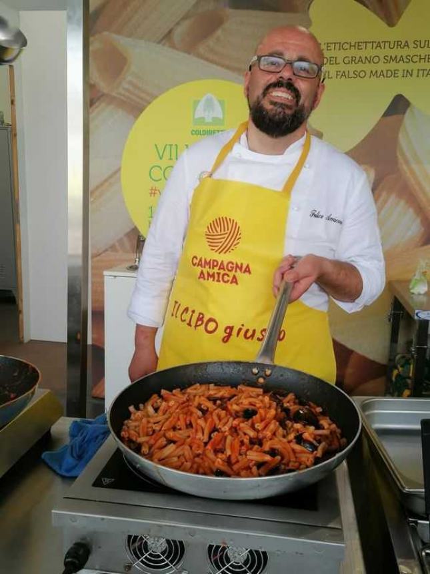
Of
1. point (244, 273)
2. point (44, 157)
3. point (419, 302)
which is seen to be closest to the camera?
point (244, 273)

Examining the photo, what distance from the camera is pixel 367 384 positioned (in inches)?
126

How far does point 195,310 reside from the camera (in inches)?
74.7

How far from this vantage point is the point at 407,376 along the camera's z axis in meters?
2.94

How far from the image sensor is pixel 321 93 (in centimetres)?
204

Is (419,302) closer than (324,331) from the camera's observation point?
No

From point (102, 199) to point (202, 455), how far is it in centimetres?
257

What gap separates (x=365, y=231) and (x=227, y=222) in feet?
1.71

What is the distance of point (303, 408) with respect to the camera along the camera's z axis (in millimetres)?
1036

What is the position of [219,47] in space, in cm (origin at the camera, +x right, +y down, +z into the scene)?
(2, -135, 293)

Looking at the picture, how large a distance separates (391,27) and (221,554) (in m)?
2.85

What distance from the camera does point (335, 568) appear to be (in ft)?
2.39

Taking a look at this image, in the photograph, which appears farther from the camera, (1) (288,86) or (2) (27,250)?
(2) (27,250)

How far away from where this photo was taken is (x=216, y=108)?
118 inches

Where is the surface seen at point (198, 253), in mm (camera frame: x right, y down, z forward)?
(-61, -121, 1904)

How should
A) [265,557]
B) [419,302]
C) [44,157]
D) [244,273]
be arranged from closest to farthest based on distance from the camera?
[265,557]
[244,273]
[419,302]
[44,157]

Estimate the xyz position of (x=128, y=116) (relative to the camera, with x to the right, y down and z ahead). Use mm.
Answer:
(-517, -1017, 3094)

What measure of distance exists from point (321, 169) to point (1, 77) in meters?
3.80

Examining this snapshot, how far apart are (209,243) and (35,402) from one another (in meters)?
0.90

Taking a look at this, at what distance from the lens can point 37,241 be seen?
4.53 meters

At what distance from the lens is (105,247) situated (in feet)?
10.8

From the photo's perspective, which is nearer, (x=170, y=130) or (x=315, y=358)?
(x=315, y=358)

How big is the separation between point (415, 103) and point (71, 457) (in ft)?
8.56
